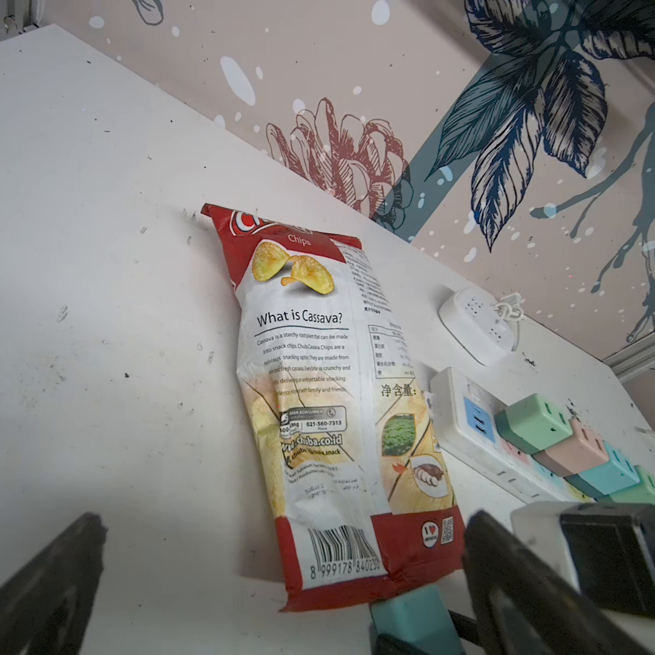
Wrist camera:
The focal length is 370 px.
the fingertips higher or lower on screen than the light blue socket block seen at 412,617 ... higher
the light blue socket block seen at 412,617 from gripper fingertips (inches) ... 6.7
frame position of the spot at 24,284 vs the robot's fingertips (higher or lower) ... higher
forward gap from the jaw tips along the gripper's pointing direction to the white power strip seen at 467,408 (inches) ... 8.5
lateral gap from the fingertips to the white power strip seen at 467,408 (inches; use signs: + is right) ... 7.1
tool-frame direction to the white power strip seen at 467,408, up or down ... down
